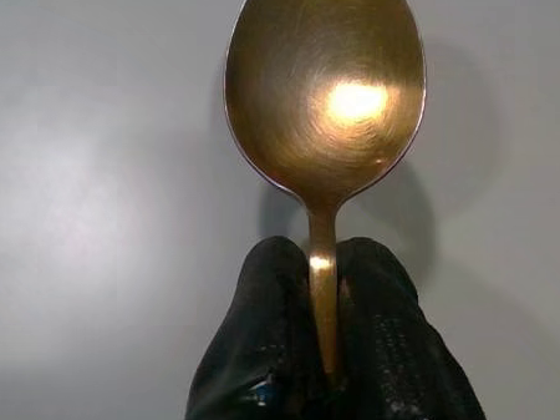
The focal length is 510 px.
Which is closest to the camera between the gold spoon near (324, 82) and the spot at pixel (40, 153)? Reply in plain English.

Between the gold spoon near (324, 82) and the spot at pixel (40, 153), the one more in the foreground is the gold spoon near (324, 82).

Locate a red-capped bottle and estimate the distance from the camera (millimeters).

This photo doesn't show any red-capped bottle.

What depth would a depth sensor at the camera report for the spot at pixel (62, 110)? Reply in plain English.

The spot at pixel (62, 110) is at a depth of 145 millimeters.

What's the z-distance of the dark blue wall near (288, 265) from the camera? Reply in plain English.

I don't see a dark blue wall.

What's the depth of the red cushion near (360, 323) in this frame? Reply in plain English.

I can't find the red cushion in this picture.

